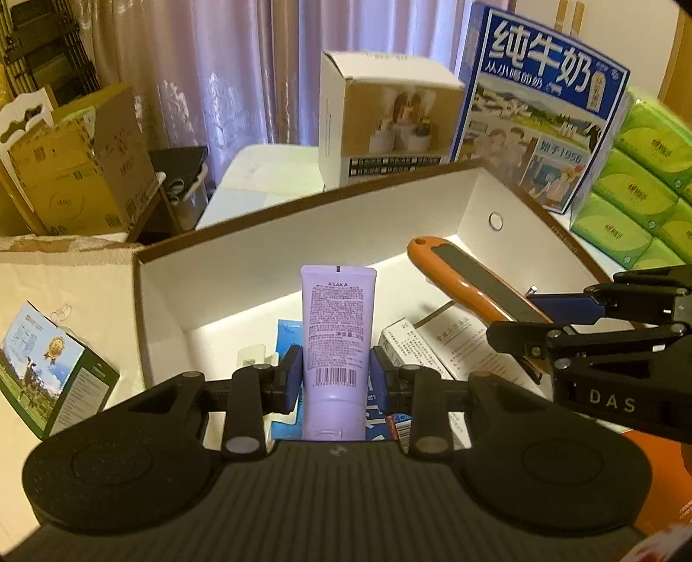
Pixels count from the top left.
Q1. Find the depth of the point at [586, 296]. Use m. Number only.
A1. 0.140

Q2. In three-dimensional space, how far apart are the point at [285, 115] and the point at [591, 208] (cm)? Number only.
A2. 116.8

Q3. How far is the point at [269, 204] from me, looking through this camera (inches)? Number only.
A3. 16.2

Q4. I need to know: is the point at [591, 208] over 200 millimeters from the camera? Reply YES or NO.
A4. YES.

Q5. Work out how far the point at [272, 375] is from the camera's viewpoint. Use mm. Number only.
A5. 109

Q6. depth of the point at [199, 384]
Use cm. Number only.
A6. 8.7

